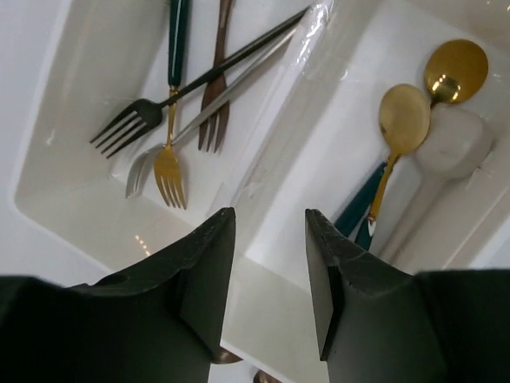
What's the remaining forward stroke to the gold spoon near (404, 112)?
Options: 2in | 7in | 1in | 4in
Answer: 4in
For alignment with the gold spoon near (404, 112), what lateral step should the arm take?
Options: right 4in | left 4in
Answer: right 4in
